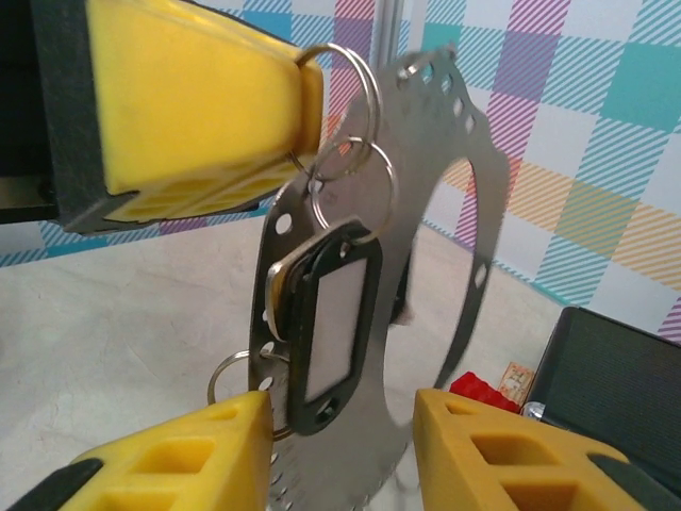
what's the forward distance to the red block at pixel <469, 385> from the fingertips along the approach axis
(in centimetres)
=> 26.1
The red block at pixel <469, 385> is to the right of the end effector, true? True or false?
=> True
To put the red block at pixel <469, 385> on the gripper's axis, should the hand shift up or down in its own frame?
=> down
